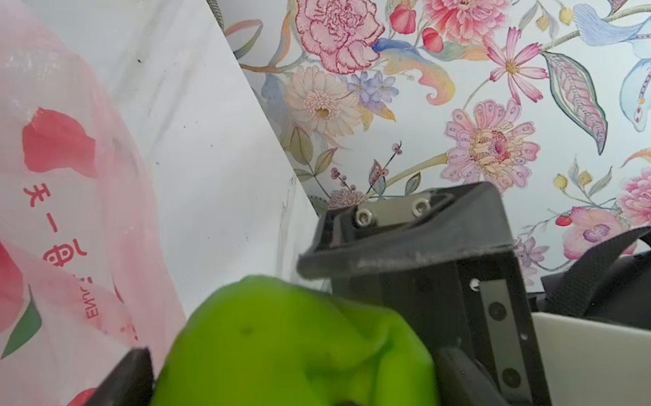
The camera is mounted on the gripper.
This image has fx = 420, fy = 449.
### Looking at this photo, would you say the surface at 156,75 is nearer to the camera than the surface at 582,261?
a: Yes b: No
b

### Looking at this photo, would you say the surface at 130,343 is nearer to the camera than the surface at 212,394?
a: No b: Yes
a

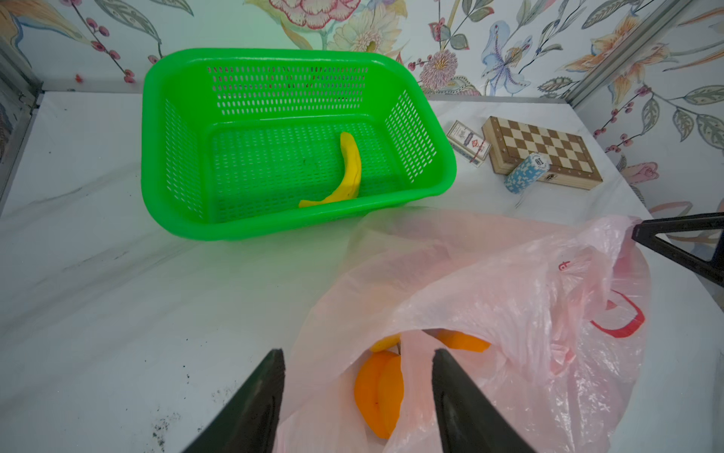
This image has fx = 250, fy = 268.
### Looking at this photo, would you say the surface at 448,55 is nearer to the camera than the surface at 229,373?
a: No b: Yes
a

### Looking at this photo, would you say the surface at 538,156 is nearer to the camera than the surface at 247,260?
a: Yes b: No
b

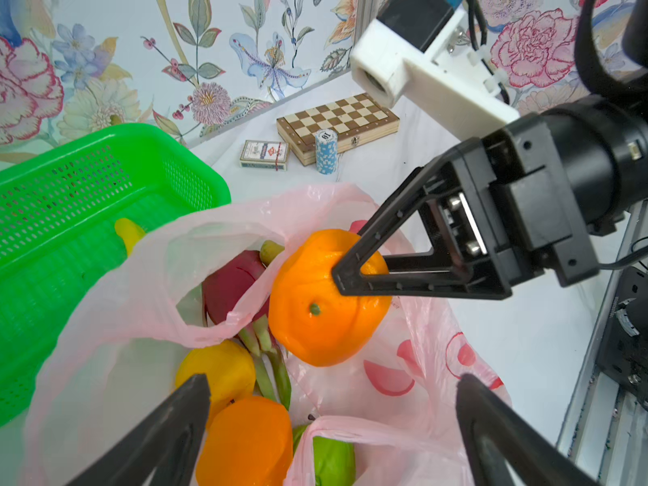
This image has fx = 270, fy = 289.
### Looking at this photo, would you say the surface at 166,459 is nearer to the camera than the surface at 539,25?
a: Yes b: No
a

### Looking at this photo, would you say the surface at 275,43 is nearer to the camera than the surface at 639,350?
a: No b: Yes
a

